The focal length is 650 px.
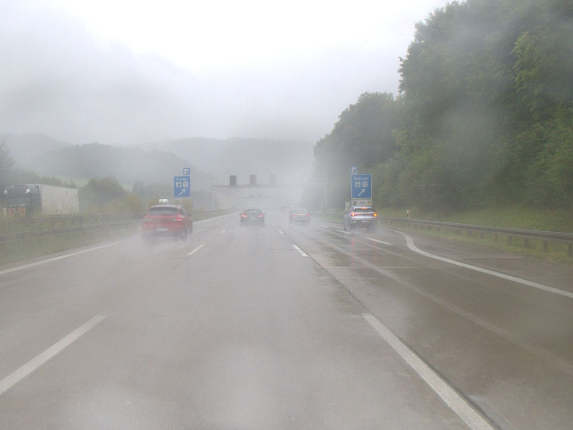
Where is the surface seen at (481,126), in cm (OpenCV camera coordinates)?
(1654, -714, 5532)

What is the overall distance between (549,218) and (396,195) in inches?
1799

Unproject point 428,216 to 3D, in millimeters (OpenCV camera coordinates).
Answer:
(11464, 91, 52554)

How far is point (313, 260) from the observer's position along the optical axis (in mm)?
77842

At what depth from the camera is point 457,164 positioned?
46.8 meters

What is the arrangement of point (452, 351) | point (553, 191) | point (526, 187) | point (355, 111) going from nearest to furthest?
1. point (452, 351)
2. point (553, 191)
3. point (526, 187)
4. point (355, 111)

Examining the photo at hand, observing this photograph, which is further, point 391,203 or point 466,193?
point 391,203

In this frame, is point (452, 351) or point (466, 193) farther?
point (466, 193)

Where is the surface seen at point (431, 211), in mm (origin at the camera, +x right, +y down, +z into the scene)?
(12070, -248, 54187)

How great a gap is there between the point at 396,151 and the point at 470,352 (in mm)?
71491

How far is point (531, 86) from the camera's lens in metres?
44.9

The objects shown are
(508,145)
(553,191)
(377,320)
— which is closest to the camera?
(377,320)

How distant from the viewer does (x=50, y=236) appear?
21.7m

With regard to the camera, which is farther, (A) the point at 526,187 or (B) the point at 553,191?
(A) the point at 526,187

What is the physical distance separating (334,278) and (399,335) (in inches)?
2763

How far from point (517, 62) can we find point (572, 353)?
135ft

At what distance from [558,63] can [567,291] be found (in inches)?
1247

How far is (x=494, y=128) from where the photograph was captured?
2164 inches

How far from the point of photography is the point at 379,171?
3041 inches

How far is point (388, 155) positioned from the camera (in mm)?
77139

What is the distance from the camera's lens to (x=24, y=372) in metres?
5.87

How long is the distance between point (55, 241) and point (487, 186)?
92.9 feet

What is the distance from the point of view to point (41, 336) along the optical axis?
748cm
